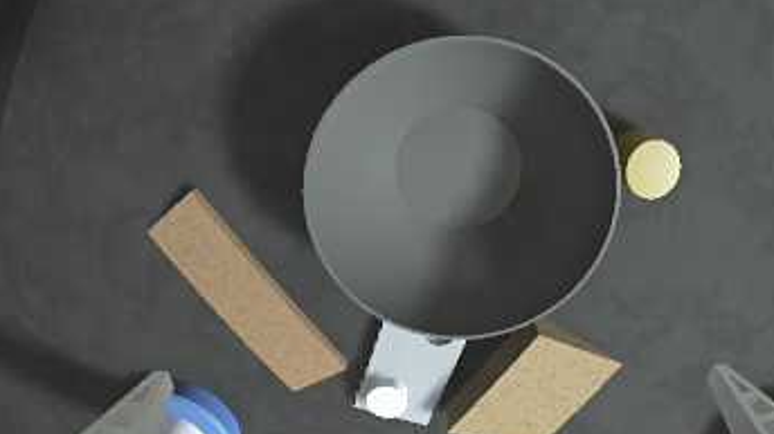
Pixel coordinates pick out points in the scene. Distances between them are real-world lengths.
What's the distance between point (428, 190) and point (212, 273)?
144 millimeters
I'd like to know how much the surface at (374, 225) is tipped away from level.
46 degrees
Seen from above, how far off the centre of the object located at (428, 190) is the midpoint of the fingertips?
16 millimeters
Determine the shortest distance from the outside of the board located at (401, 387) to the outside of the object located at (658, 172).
117 millimeters
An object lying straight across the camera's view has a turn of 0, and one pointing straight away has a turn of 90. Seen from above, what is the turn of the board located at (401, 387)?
74 degrees
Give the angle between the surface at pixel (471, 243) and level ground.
38 degrees
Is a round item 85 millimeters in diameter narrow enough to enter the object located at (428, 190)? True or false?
True
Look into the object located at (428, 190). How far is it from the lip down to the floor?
54 millimeters
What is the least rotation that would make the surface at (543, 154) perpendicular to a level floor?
50 degrees
